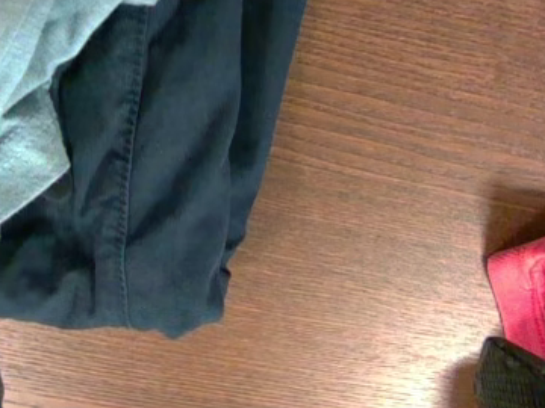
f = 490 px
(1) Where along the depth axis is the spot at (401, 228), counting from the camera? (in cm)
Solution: 23.1
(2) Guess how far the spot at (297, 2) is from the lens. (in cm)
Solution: 18.8
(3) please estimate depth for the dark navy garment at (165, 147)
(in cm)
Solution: 17.3
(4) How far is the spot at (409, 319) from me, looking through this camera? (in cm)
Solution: 24.4
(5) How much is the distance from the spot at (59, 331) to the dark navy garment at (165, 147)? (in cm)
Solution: 12.5
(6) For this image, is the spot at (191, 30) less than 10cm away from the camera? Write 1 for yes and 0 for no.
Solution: 0
